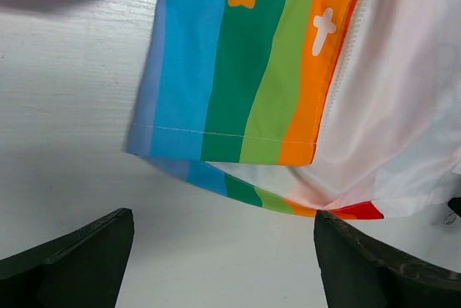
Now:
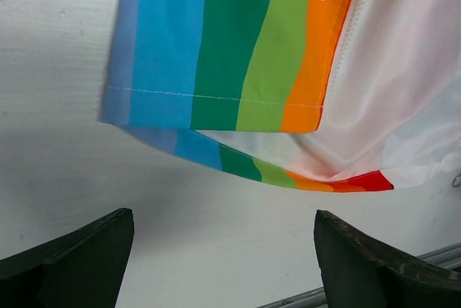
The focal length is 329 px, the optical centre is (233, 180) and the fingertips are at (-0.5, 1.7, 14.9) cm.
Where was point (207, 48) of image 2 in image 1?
[217, 95]
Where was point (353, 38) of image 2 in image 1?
[342, 87]
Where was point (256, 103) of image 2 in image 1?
[257, 139]
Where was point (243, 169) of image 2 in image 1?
[245, 196]
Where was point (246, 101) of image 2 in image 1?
[249, 138]
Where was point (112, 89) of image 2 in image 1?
[137, 126]
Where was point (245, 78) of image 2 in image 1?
[248, 119]
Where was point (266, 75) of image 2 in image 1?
[266, 116]
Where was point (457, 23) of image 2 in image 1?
[433, 75]
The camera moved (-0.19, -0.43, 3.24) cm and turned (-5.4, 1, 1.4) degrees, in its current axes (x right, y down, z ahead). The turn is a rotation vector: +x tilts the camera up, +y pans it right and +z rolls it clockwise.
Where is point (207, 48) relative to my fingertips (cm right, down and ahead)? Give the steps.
Match in image 1: (217, 95)
Lens distortion: small
Corrected for the turn = (217, 95) rotated by (5.4, -1, -1.4) degrees = (208, 61)
Parallax in y = 61 - 48 = 13 px
Pixels from centre = 61 - 180 = -119 px
Depth = (focal length × move down - pixels from centre × move ahead) / parallax = (329 × (-0.43) - (-119) × 3.24) / 13 = (-141.47 - (-385.56)) / 13 = 244.09 / 13 = 18.8 cm
Right of the camera = (x - centre x) × depth / focal length = (207 - 233) × 18.8 / 329 = -1.5 cm
Down from the camera = (y - centre y) × depth / focal length = (48 - 180) × 18.8 / 329 = -7.5 cm
From the fingertips = (right, down, depth) - fingertips = (-1.5, -7.5, 18.8) - (-0.5, 1.7, 14.9) = (-1.0, -9.2, 3.9) cm
Between the fingers? no
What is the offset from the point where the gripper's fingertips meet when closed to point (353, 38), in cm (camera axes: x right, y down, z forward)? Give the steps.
Match in image 1: (342, 87)
Lens distortion: small
Corrected for the turn = (342, 87) rotated by (5.4, -1, -1.4) degrees = (336, 50)
Parallax in x = 336 - 353 = -17 px
Pixels from centre = 336 - 233 = 103 px
Depth = (focal length × move right - pixels from centre × move ahead) / parallax = (329 × (-0.19) - 103 × 3.24) / (-17) = (-62.51 - 333.72) / (-17) = -396.23 / (-17) = 23.3 cm
Right of the camera = (x - centre x) × depth / focal length = (353 - 233) × 23.3 / 329 = 8.5 cm
Down from the camera = (y - centre y) × depth / focal length = (38 - 180) × 23.3 / 329 = -10.1 cm
From the fingertips = (right, down, depth) - fingertips = (8.5, -10.1, 23.3) - (-0.5, 1.7, 14.9) = (9.0, -11.8, 8.4) cm
Between the fingers? no
